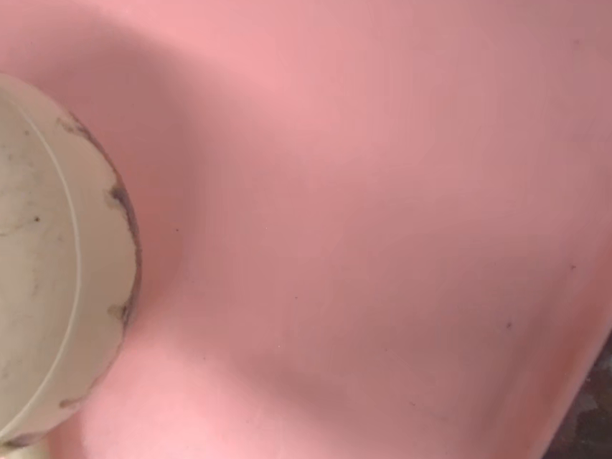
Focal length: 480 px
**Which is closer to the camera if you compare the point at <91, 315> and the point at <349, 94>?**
The point at <91, 315>.

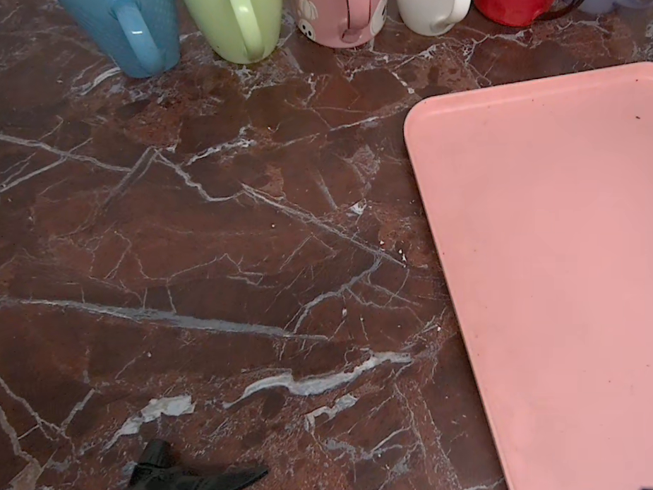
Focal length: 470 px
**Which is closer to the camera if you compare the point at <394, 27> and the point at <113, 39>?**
The point at <113, 39>.

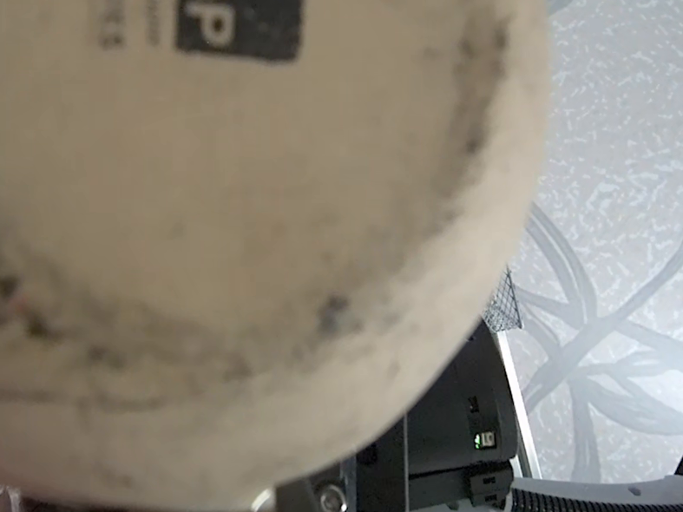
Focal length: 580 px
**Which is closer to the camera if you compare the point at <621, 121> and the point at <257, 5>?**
The point at <257, 5>.

